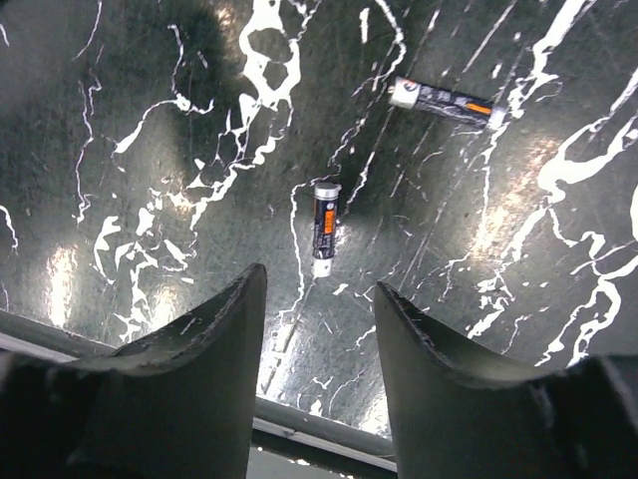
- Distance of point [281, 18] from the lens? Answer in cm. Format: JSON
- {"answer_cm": 14.3}
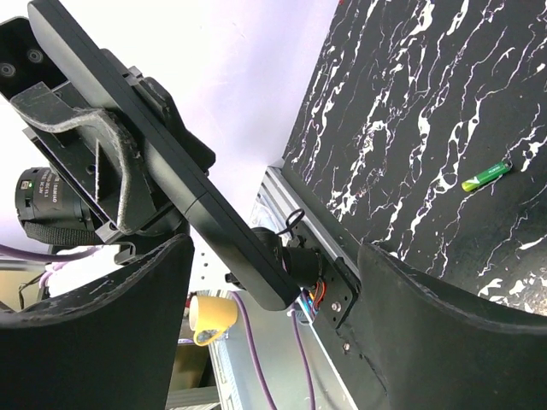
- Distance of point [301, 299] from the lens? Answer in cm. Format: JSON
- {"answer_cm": 58.1}
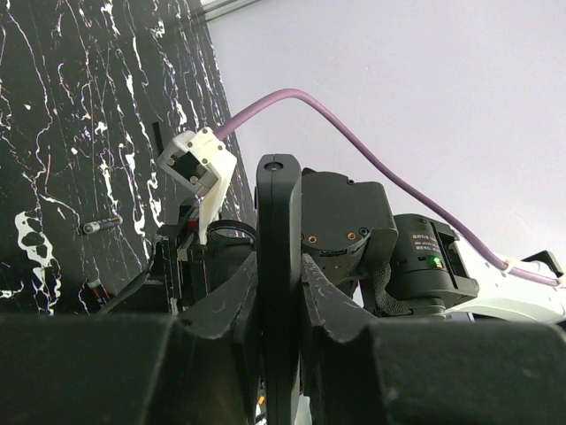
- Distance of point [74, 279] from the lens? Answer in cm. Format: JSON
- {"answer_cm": 27.9}
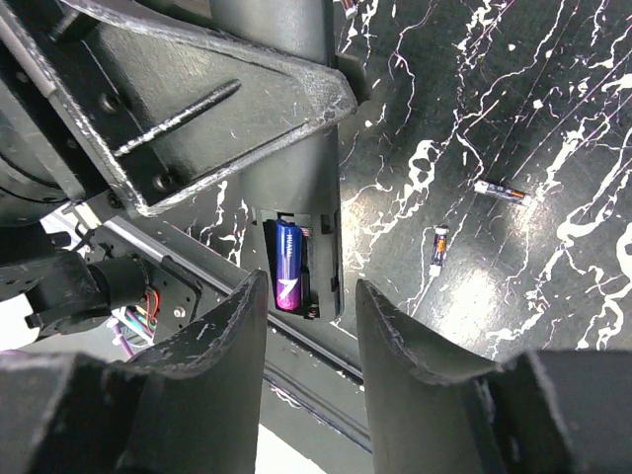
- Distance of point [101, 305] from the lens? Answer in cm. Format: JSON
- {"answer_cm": 41.3}
